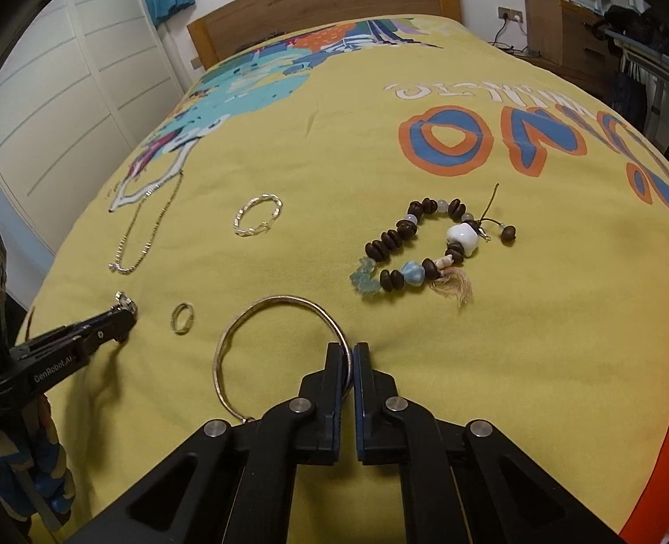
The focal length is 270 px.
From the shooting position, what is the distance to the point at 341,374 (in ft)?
0.31

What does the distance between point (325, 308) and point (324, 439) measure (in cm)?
6.9

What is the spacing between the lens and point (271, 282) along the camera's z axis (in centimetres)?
14.6

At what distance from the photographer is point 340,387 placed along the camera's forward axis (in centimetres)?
8.7

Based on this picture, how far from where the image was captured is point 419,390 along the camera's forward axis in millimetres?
95

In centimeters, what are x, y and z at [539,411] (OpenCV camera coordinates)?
(8.0, 5.4, 7.4)

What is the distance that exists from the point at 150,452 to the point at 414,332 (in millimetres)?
160

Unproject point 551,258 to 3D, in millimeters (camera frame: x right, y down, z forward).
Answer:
(113, -8, 109)

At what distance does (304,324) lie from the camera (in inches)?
4.98

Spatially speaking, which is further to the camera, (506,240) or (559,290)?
(506,240)

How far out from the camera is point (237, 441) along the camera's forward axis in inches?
2.57

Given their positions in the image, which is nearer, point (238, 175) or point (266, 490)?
point (266, 490)

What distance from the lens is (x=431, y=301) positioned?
0.12 metres

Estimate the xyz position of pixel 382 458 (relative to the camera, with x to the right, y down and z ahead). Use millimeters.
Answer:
(13, 53, 63)

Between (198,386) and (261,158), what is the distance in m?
0.20

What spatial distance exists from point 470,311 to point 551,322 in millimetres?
41

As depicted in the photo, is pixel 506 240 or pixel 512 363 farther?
pixel 506 240

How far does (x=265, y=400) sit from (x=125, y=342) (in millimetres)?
139

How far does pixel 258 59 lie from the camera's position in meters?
0.91

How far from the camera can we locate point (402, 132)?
0.20 metres

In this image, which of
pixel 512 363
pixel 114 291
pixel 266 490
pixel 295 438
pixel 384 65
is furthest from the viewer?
pixel 384 65

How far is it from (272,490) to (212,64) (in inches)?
76.67

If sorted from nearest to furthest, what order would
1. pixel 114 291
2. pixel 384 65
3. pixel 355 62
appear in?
1. pixel 114 291
2. pixel 384 65
3. pixel 355 62
